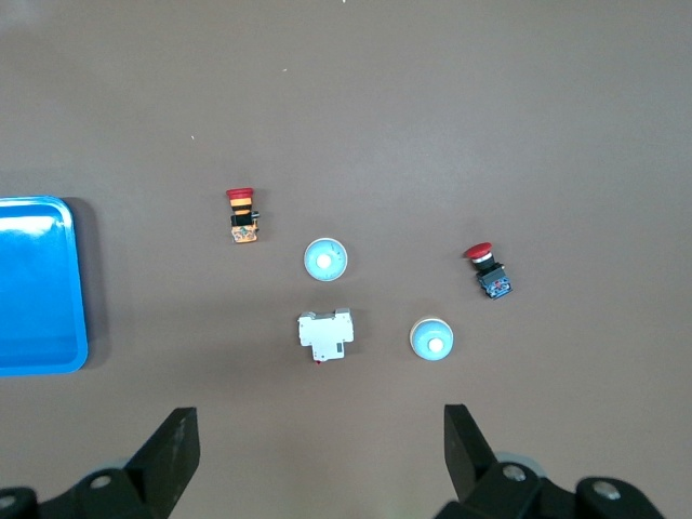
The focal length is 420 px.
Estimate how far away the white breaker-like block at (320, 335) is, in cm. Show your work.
Physical span ≈ 7.8 cm
Edges: (299, 338), (353, 332)
Apparent span = √((353 - 299)² + (338 - 332)²) = 54 px
Distance = focal length · physical span / apparent span = 420 · 7.8 / 54 = 60.7 cm
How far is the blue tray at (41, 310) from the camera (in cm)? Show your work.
Physical span ≈ 26.2 cm
Edges: (43, 196), (43, 373)
Apparent span = 373 - 196 = 177 px
Distance = focal length · physical span / apparent span = 420 · 26.2 / 177 = 62.2 cm
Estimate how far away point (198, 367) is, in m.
0.648
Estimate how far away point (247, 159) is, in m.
0.616
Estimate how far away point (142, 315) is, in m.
0.641
